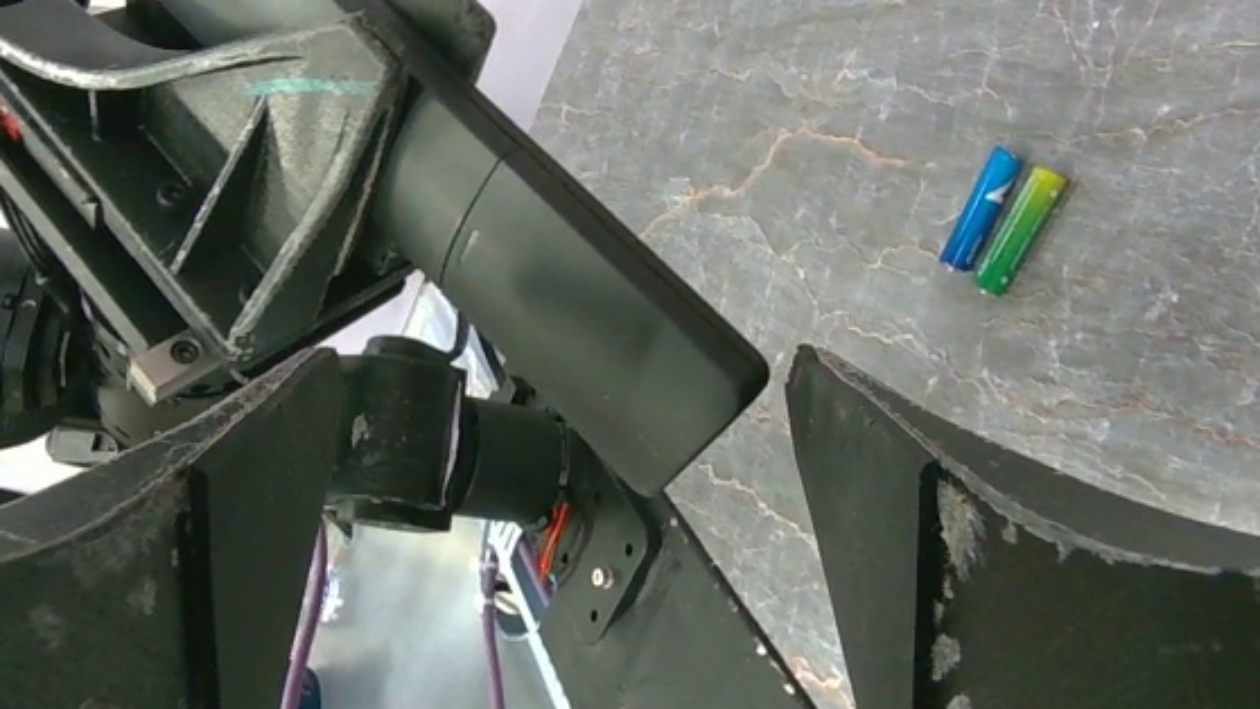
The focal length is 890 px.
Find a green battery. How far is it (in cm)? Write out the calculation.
Position in the image: (1042, 190)
Edges: (984, 289), (1053, 169)
Span in the image = sqrt((1053 - 984)**2 + (289 - 169)**2) = 138 px
True span ~ 4.3 cm
Distance = focal length * true span / span in the image = 890 * 4.3 / 138 = 27.7 cm
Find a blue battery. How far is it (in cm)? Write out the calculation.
Position in the image: (1001, 170)
Edges: (953, 268), (1010, 153)
Span in the image = sqrt((1010 - 953)**2 + (268 - 153)**2) = 128 px
True span ~ 4.2 cm
Distance = focal length * true span / span in the image = 890 * 4.2 / 128 = 29.2 cm
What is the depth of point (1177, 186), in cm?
25.0
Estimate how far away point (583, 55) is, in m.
0.611
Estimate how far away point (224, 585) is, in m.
0.098
